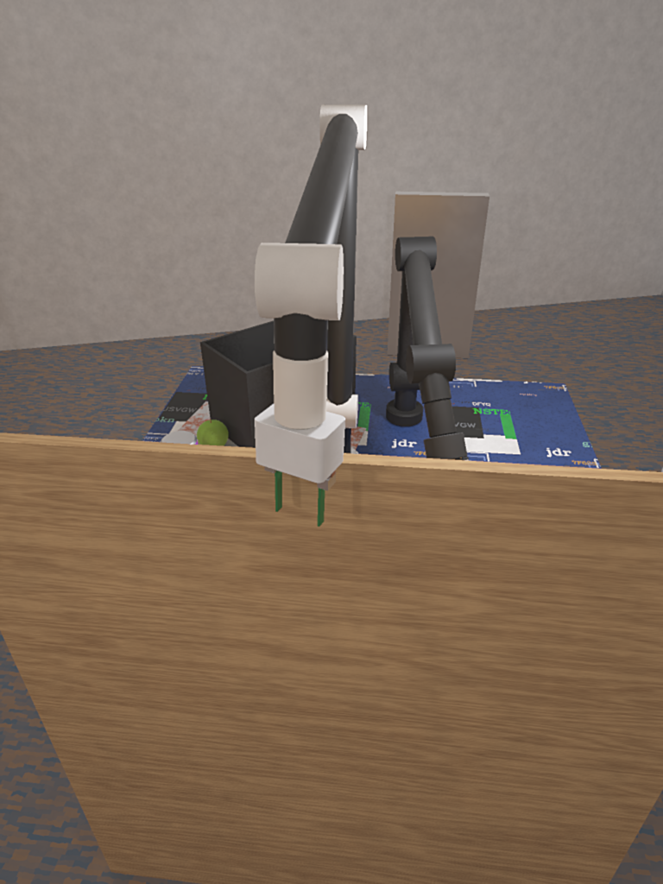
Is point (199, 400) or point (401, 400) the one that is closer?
point (401, 400)

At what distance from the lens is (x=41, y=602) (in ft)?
3.033

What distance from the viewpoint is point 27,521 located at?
83.2 cm

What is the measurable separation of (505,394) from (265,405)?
68.4 centimetres

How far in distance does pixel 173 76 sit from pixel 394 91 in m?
1.225

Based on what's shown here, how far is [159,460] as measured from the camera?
29.45 inches

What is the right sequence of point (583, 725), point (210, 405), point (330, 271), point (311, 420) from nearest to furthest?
1. point (330, 271)
2. point (311, 420)
3. point (583, 725)
4. point (210, 405)

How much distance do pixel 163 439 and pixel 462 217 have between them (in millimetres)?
2576

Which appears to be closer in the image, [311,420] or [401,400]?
[311,420]

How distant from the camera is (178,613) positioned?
0.904 metres

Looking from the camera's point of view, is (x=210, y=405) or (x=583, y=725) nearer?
(x=583, y=725)

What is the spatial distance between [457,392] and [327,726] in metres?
0.944

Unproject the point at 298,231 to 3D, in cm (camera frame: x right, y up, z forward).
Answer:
(-3.4, 21.3, 62.1)

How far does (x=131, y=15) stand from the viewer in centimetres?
308.6

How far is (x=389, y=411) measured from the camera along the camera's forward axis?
1510 mm

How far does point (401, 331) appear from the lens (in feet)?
4.595

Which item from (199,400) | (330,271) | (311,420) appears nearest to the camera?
(330,271)

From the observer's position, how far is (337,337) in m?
1.192

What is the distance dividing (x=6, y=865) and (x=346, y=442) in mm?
1310

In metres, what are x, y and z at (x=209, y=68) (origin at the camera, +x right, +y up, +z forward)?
(-0.652, 1.993, 3.273)

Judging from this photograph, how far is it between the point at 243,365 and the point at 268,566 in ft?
2.530

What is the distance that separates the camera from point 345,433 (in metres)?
1.290

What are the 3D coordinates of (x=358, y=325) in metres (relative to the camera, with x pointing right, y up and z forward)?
(0.185, 0.797, 4.180)
